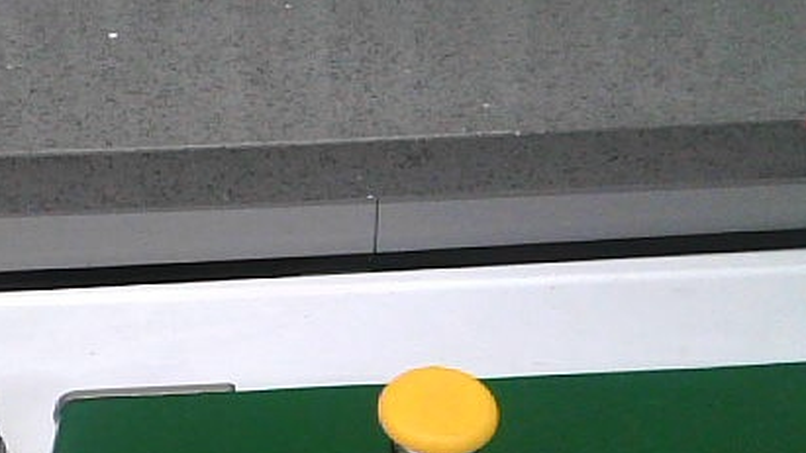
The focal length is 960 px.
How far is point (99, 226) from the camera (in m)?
0.579
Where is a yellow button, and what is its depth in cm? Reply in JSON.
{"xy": [436, 410], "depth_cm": 31.7}
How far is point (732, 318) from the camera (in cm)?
55.5
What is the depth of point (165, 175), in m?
0.547
